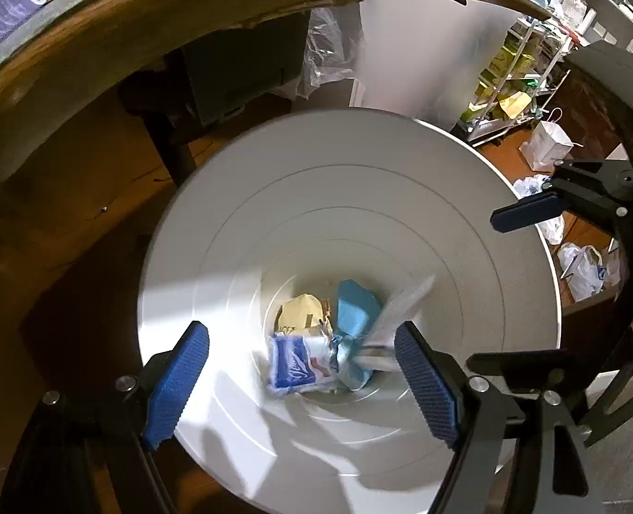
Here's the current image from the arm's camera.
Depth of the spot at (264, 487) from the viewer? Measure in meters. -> 0.119 m
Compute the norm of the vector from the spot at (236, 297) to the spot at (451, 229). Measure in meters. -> 0.198 m
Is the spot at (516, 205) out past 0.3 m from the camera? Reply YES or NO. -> NO
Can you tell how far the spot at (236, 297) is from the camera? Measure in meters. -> 0.247 m
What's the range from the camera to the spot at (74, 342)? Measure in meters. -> 0.673 m
